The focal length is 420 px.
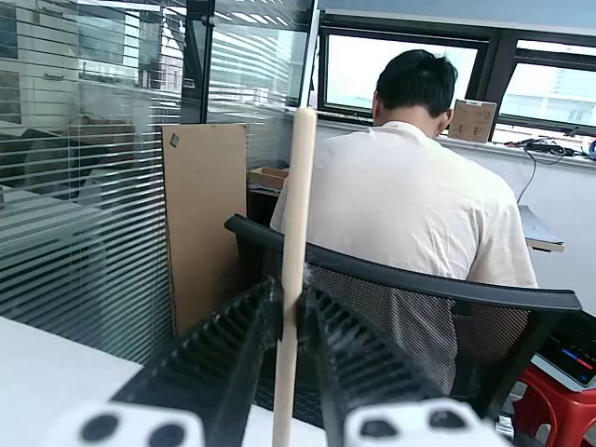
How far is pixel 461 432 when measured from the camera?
0.238 ft

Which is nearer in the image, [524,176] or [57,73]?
[57,73]

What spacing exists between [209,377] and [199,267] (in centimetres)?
128.7

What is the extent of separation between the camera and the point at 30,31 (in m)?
0.840

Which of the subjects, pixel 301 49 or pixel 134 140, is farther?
pixel 301 49

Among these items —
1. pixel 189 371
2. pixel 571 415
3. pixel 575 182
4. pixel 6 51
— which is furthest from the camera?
pixel 575 182

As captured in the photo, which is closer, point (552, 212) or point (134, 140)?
point (134, 140)

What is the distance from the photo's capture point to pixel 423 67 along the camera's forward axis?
0.944 meters

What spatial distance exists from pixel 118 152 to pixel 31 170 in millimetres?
237

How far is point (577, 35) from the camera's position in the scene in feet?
5.472

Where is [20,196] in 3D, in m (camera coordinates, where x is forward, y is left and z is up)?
(0.878, 0.598, 0.056)

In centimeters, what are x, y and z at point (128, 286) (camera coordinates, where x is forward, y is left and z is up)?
(119.8, 51.0, -17.8)

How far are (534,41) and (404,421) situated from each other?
211.8 centimetres

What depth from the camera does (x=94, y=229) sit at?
1.067 meters

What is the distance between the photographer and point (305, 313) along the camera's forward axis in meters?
0.119

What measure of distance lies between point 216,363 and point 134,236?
3.923ft

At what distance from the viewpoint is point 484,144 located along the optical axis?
1.885m

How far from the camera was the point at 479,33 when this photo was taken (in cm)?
186.4

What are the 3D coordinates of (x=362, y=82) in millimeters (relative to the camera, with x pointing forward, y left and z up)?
(2161, -284, 727)

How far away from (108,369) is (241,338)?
0.520 metres

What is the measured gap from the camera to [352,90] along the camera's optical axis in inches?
86.47

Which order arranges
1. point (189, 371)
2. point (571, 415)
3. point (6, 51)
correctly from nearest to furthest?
point (189, 371) < point (6, 51) < point (571, 415)

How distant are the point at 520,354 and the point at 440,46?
171.5 centimetres
